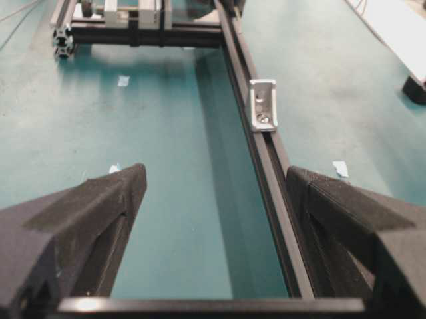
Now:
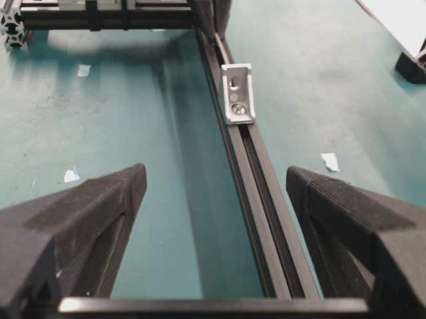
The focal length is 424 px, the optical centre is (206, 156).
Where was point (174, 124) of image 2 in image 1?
[203, 130]
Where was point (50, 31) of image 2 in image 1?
[93, 45]
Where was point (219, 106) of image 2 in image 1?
[246, 115]
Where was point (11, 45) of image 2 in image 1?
[59, 56]
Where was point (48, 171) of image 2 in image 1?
[96, 165]
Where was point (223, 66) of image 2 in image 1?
[251, 81]
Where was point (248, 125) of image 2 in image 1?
[271, 133]
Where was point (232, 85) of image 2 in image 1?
[257, 98]
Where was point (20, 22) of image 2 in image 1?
[70, 37]
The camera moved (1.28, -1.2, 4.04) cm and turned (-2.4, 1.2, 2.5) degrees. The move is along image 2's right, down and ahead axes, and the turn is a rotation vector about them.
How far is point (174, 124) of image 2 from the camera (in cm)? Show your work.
Same point in image 1: (203, 130)
Lens distortion: small
With the camera's turn undone = (203, 130) rotated by (2.4, -1.2, -2.5) degrees = (193, 112)
Disparity in x = 193 - 174 = 19 px
Pixels from centre = 193 - 206 = -13 px
Depth = (focal length * move right - pixels from centre * move ahead) / disparity = (424 * 1.28 - (-13) * 4.04) / 19 = (542.72 - (-52.52)) / 19 = 595.24 / 19 = 31.3 cm
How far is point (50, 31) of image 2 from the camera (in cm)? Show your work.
Same point in image 1: (93, 45)
Lens distortion: small
With the camera's turn undone = (93, 45) rotated by (2.4, -1.2, -2.5) degrees = (77, 30)
Disparity in x = 77 - 50 = 27 px
Pixels from centre = 77 - 206 = -129 px
Depth = (focal length * move right - pixels from centre * move ahead) / disparity = (424 * 1.28 - (-129) * 4.04) / 27 = (542.72 - (-521.16)) / 27 = 1063.88 / 27 = 39.4 cm
